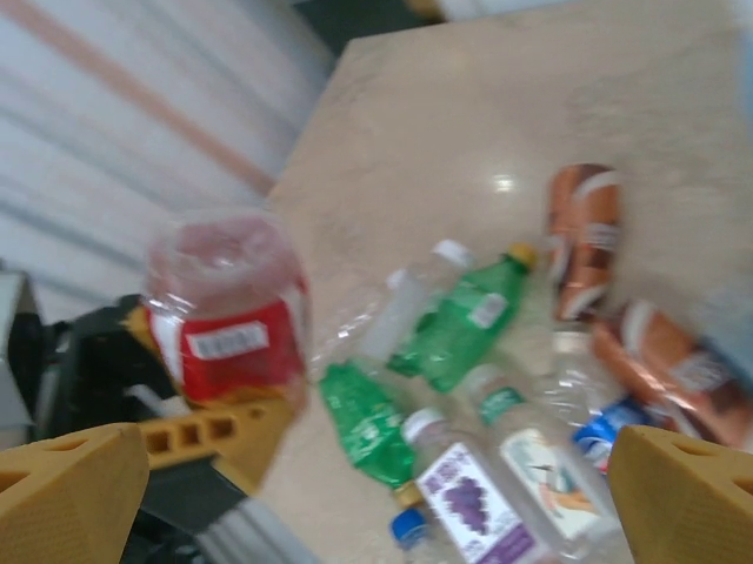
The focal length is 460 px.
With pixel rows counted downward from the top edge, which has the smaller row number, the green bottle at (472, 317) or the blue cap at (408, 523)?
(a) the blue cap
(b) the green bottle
(b) the green bottle
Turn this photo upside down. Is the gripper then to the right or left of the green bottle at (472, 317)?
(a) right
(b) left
(a) right
